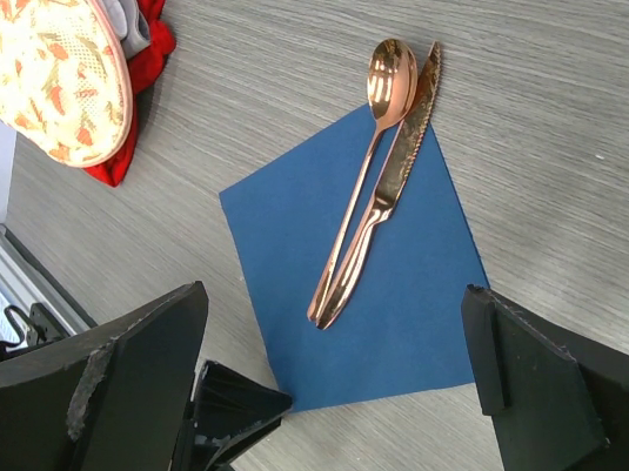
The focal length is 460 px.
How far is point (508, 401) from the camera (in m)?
0.114
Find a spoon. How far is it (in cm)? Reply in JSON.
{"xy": [392, 76], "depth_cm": 28.2}
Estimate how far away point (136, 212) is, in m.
0.487
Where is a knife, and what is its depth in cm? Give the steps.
Position in the image: (409, 135)
Edge pixels: (330, 324), (440, 62)
Apparent span = sqrt((440 - 330)^2 + (324 - 62)^2) = 284 px
Physical span: about 19.8 cm
Distance = focal length * physical span / apparent span = 460 * 19.8 / 284 = 32.1 cm
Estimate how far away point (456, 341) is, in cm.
29.8
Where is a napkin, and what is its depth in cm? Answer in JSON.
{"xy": [394, 342], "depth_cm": 32.4}
